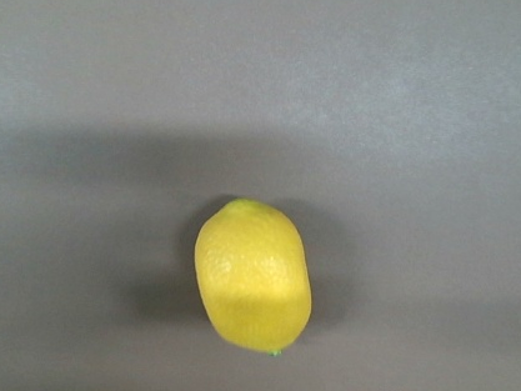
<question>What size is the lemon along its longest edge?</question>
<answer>Maybe 0.084 metres.</answer>
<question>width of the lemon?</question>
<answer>I'd say 0.060 metres.</answer>
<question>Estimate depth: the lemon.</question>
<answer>0.245 metres.</answer>
